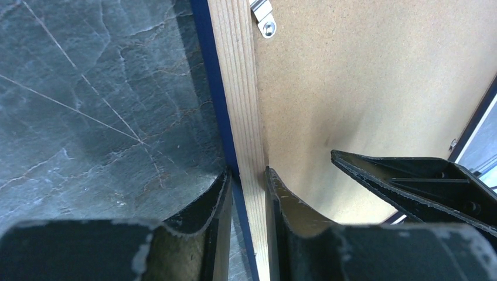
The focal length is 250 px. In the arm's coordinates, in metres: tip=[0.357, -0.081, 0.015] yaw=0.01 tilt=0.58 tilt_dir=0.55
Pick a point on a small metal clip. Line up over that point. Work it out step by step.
Small metal clip: pixel (261, 11)
Where the gripper would land: (243, 166)
Error right in the picture ≈ 0.004 m
Error up in the picture ≈ 0.086 m
Picture right, in the arm's axes = (cos(yaw), sin(yaw)) = (cos(0.01), sin(0.01)) = (1.000, 0.010)
Picture up, in the arm's axes = (-sin(yaw), cos(yaw)) = (-0.010, 1.000)
Move = error right × picture right + error up × picture up = 0.004 × (1.000, 0.010) + 0.086 × (-0.010, 1.000) = (0.003, 0.086) m
Target = tip + move = (0.357, -0.081) + (0.003, 0.086) = (0.360, 0.005) m
Length of the move = √(0.003² + 0.086²) = 0.086 m
Lined up already (within 0.02 m)? 0.086 ≥ 0.02, so no
